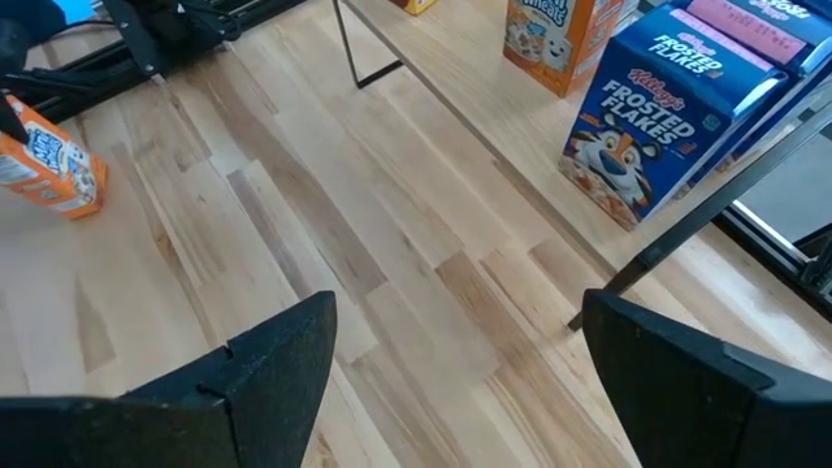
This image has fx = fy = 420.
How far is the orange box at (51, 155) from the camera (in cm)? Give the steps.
Actual span ≈ 8.0 cm
Edges: (24, 195), (66, 133)
Span in the image = √((66 − 24)² + (195 − 133)²) = 75 px
Distance from the camera = focal length × actual span / span in the image = 420 × 8.0 / 75 = 44.8 cm
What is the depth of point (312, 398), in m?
0.09
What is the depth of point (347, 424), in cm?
39.0
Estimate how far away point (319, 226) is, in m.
0.48
